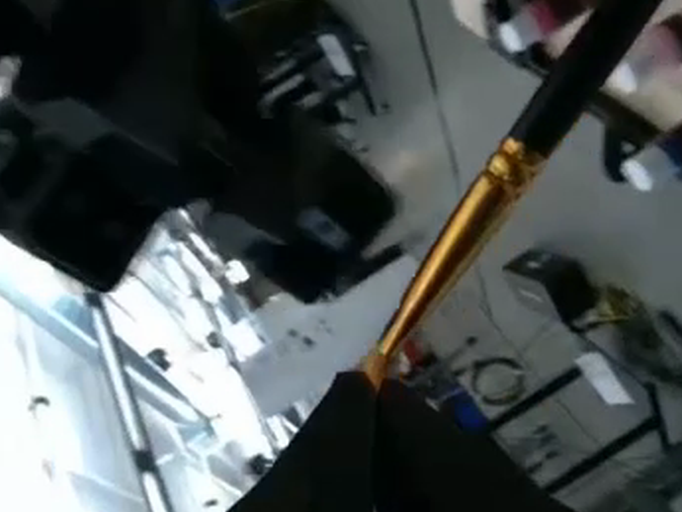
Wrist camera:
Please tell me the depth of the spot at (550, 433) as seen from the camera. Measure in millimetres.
4391
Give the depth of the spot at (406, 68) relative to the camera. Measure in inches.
153.2
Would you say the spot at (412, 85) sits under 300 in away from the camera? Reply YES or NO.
YES.
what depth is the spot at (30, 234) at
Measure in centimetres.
23.0
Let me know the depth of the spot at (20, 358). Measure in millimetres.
3788
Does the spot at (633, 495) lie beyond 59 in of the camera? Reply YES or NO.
YES.
